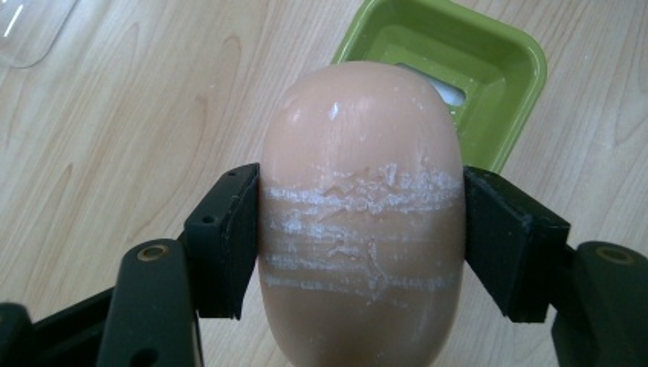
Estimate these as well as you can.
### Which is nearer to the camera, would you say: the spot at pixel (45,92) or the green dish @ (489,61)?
The green dish @ (489,61)

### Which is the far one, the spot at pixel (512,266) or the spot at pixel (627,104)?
The spot at pixel (627,104)

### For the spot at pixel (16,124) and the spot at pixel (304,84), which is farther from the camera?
The spot at pixel (16,124)

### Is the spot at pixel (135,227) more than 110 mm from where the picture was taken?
Yes

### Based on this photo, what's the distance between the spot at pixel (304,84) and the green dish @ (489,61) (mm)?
132 mm

